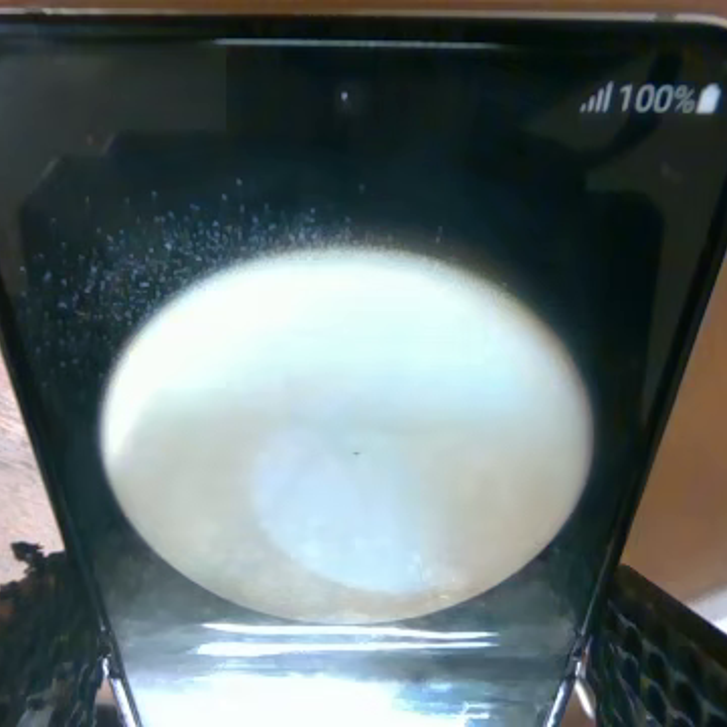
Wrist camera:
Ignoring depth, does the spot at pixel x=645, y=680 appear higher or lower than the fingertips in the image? lower
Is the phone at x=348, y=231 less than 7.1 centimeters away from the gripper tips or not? yes
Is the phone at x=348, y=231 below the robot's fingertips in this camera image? no
